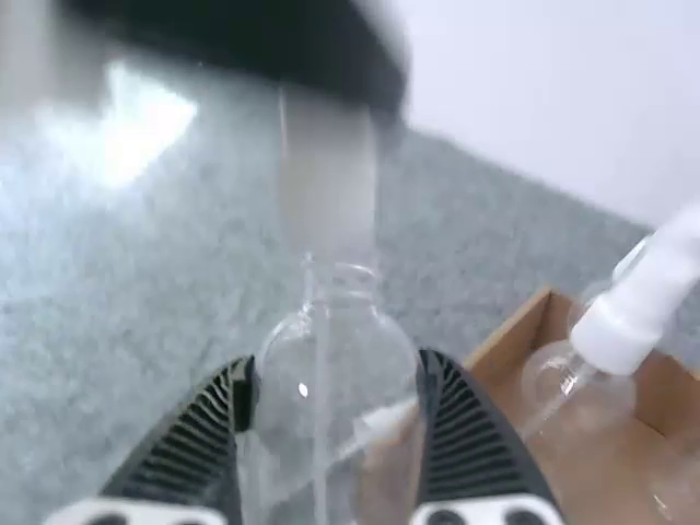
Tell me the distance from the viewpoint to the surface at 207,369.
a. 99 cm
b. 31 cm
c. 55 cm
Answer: b
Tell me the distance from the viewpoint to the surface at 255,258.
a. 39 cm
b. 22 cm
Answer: a
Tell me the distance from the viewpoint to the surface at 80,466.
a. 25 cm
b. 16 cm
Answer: a
